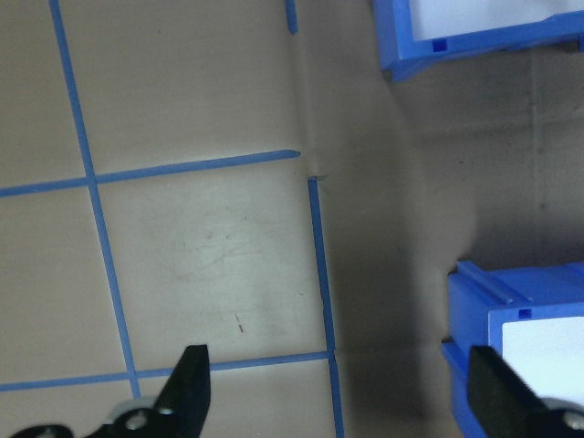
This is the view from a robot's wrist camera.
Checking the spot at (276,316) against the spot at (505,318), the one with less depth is the spot at (505,318).
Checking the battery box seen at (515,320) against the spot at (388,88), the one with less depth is the battery box seen at (515,320).
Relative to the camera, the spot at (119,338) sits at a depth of 50.3 cm.
